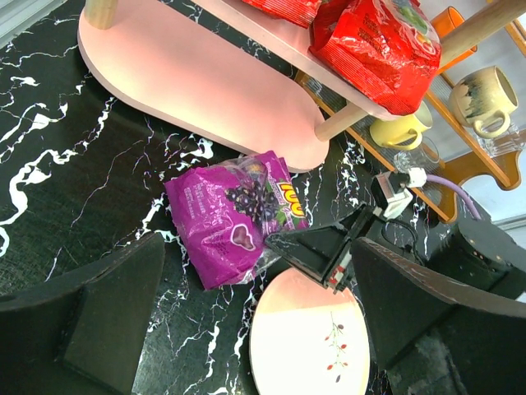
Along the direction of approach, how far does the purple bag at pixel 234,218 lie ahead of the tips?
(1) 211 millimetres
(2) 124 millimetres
2
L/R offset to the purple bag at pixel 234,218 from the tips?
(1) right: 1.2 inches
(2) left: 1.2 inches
2
